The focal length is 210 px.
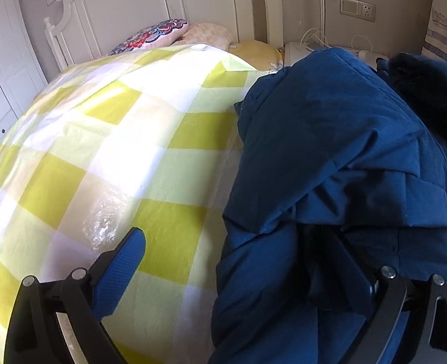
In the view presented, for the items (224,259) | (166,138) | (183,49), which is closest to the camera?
(224,259)

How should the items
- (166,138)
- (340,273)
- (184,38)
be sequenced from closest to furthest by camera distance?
1. (340,273)
2. (166,138)
3. (184,38)

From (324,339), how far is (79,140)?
9.00 inches

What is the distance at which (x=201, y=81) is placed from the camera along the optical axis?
251 mm

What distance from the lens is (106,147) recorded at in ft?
0.537

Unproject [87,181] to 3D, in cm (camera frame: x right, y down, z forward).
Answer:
(-11.0, 0.1, 14.5)

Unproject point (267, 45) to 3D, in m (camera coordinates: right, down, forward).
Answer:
(0.179, -0.555, 0.721)

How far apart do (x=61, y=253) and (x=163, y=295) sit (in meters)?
0.083

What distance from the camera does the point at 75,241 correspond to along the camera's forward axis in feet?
0.403

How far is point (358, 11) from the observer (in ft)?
1.752

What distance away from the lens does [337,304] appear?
7.6cm

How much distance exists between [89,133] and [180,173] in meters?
0.097

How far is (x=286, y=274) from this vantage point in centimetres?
9.4

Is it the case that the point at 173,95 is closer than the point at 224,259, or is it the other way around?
the point at 224,259

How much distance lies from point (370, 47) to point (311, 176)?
1.038 meters

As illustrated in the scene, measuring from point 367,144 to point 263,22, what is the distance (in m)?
0.915

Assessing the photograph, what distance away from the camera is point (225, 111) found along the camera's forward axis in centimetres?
21.4

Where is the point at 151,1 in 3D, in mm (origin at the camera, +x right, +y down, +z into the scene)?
(-362, -844, 685)

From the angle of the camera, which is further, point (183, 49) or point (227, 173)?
point (183, 49)

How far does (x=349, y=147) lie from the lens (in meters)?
0.073

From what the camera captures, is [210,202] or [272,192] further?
[210,202]

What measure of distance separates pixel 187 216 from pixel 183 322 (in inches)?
2.88

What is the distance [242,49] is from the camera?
0.701m
